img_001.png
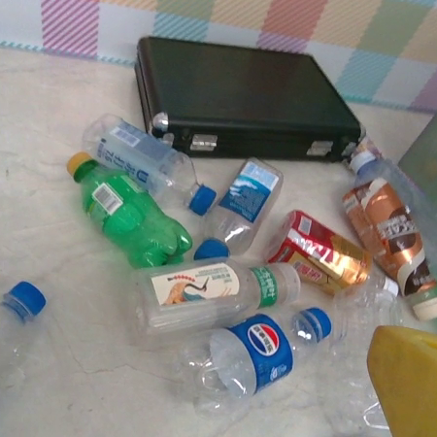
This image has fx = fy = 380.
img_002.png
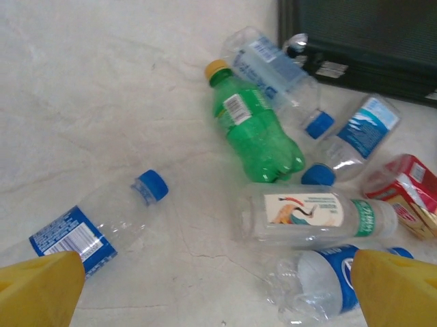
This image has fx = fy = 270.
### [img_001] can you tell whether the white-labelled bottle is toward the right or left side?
left

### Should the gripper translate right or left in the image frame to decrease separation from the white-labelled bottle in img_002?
right

